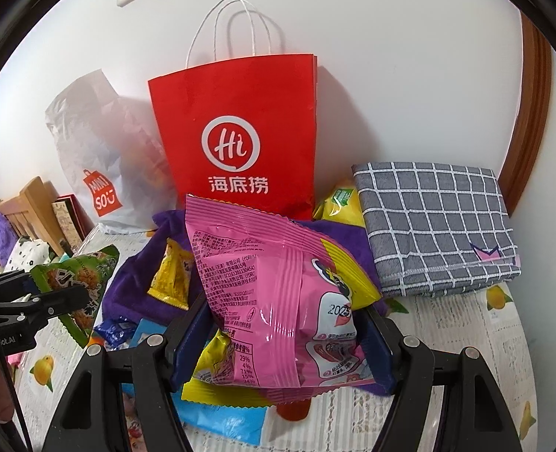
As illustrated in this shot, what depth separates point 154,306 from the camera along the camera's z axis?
26.6cm

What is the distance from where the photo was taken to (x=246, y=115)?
258 mm

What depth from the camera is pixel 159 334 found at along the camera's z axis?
0.07 metres

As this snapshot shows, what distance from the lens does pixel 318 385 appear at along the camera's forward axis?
0.262 feet

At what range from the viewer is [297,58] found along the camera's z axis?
0.21 m

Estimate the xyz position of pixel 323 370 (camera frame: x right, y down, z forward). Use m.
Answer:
(0.019, 0.060, 0.080)

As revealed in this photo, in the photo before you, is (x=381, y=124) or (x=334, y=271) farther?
(x=381, y=124)

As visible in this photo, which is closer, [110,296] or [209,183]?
[110,296]

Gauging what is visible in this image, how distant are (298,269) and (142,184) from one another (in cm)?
35.5

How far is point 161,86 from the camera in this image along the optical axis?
236 mm

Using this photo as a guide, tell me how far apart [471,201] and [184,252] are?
0.50 metres

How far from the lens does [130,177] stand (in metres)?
0.31

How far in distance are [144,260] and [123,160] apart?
162 mm

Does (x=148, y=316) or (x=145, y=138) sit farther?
(x=145, y=138)

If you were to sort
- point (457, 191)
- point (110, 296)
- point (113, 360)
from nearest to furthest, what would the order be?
point (113, 360) → point (110, 296) → point (457, 191)

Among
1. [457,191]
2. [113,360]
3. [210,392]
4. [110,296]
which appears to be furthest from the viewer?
[457,191]

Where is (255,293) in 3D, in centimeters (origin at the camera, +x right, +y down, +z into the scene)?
(-0.9, 2.5, 8.2)

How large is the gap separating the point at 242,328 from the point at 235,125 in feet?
0.84

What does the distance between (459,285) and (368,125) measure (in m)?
0.30

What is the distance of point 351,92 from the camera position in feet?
1.03

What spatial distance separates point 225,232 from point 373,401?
22.8 centimetres

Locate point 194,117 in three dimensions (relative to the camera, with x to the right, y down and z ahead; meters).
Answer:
(-0.112, -0.146, 0.266)

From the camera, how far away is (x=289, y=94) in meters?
0.24
